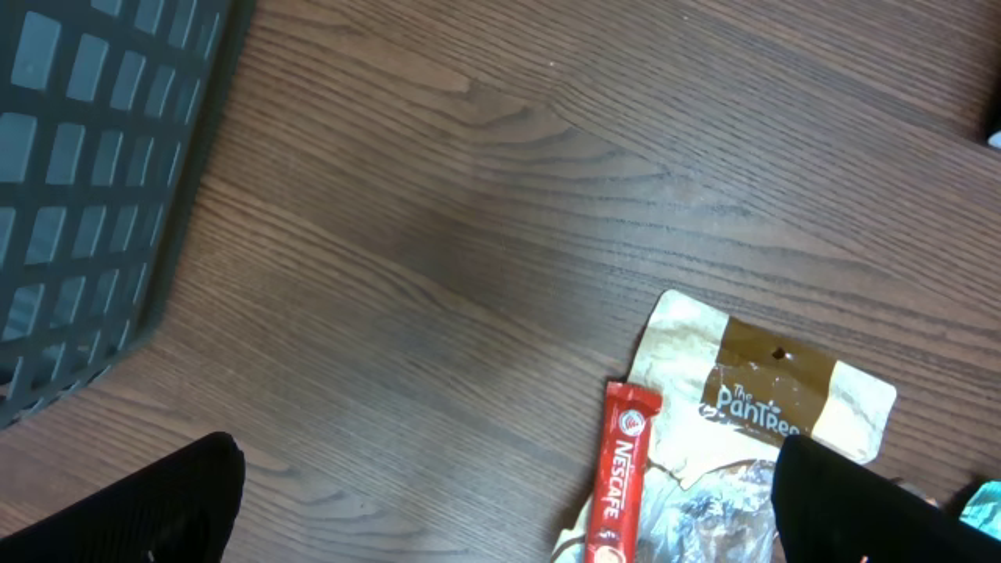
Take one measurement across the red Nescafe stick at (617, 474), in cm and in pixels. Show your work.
Actual size ≈ 2.7 cm
Edge pixels: (597, 472), (642, 478)
Apparent size = √((642 - 597)² + (478 - 472)²) = 45 px
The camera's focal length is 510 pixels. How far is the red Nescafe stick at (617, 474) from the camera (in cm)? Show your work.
Distance from the camera = focal length · actual size / apparent size = 510 · 2.7 / 45 = 30.6 cm
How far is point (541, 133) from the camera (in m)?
0.309
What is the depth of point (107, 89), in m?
0.214
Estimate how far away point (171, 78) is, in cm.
25.4
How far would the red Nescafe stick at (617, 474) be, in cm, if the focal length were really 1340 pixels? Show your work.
Distance from the camera = focal length · actual size / apparent size = 1340 · 2.7 / 45 = 80.4 cm
